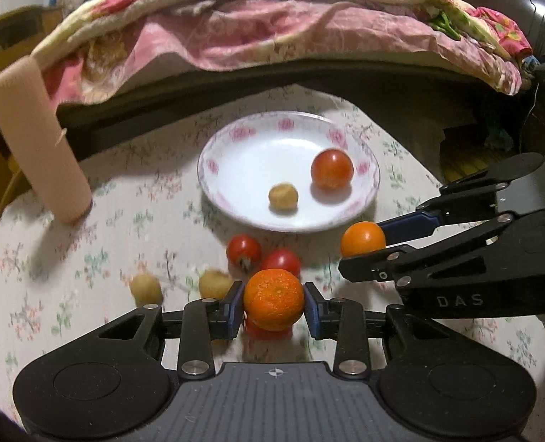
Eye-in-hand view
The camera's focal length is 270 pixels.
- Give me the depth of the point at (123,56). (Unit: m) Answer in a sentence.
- Measured from the camera, the point at (123,56) is 0.234 meters away.
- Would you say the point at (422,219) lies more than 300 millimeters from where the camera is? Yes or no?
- No.
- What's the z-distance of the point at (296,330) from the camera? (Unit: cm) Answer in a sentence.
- From where the picture was taken, the point at (296,330) is about 18.8 centimeters away.
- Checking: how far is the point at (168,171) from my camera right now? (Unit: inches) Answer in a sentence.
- The distance from the camera to the point at (168,171) is 11.6 inches.
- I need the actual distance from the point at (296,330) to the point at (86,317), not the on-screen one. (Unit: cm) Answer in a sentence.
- The Euclidean distance from the point at (296,330) to the point at (86,317) measures 17.9 centimeters.
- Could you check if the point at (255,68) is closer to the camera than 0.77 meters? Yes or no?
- Yes.
